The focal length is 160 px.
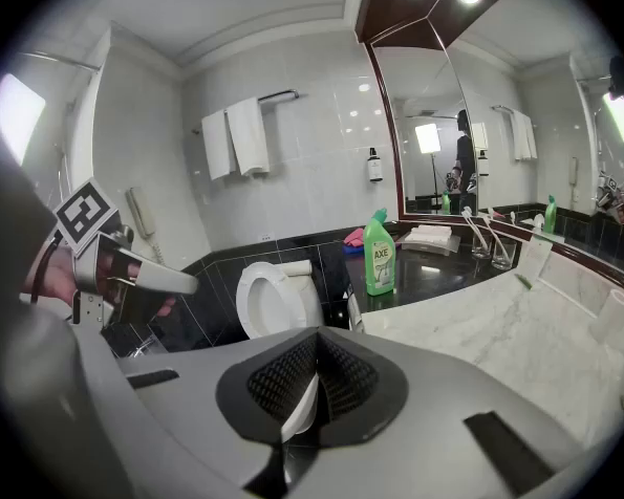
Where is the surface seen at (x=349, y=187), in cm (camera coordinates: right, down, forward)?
(18.9, -31.5, 74.9)

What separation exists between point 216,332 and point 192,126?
4.117 ft

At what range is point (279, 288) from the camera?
2.263ft

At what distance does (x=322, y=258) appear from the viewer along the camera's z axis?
893 millimetres

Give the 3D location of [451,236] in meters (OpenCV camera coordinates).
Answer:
(0.605, -0.054, 0.547)

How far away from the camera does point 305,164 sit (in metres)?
0.726

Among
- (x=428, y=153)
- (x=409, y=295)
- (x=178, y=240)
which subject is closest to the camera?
(x=409, y=295)

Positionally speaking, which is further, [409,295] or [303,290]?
[303,290]

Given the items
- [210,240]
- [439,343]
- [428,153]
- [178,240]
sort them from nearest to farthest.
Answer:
[439,343] < [428,153] < [178,240] < [210,240]

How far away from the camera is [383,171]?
706 mm

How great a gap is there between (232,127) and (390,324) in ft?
3.262

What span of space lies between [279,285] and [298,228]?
1.060 feet

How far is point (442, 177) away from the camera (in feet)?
1.849

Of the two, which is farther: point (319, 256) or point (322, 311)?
point (322, 311)

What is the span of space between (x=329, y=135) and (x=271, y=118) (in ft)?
1.035

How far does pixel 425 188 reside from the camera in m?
0.635

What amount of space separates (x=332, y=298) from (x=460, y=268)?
0.723 m

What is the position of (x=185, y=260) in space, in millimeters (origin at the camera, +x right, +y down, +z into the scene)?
(-672, 61, 715)

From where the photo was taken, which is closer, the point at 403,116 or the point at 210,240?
the point at 403,116

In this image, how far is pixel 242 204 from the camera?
0.818 m

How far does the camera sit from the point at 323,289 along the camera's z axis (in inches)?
37.99

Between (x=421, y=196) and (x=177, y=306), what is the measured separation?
1307 mm

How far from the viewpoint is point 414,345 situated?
24.5 centimetres
